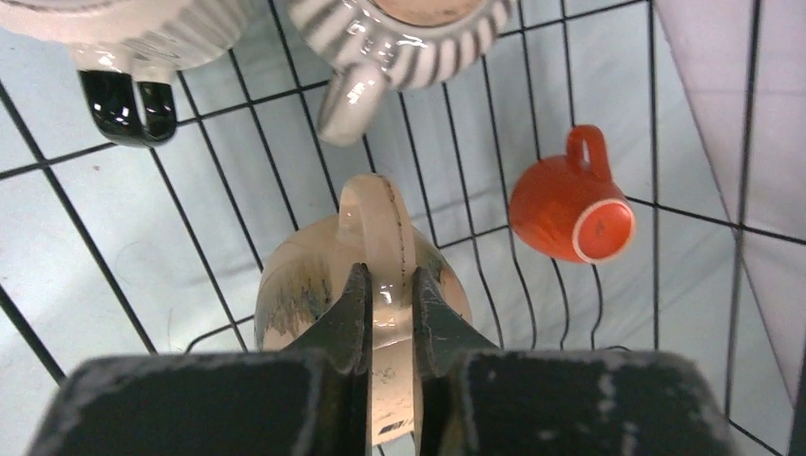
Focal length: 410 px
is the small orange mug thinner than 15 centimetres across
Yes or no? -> Yes.
